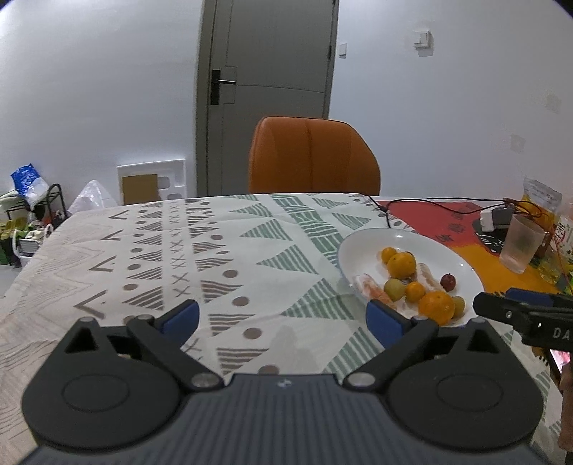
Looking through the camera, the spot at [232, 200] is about 20.4 inches away.
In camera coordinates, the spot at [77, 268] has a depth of 11.4 inches.
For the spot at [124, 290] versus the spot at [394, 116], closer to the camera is the spot at [124, 290].
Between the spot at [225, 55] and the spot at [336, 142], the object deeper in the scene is the spot at [225, 55].
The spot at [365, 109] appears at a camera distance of 51.5 inches.
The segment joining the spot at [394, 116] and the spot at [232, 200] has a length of 39.4 inches.
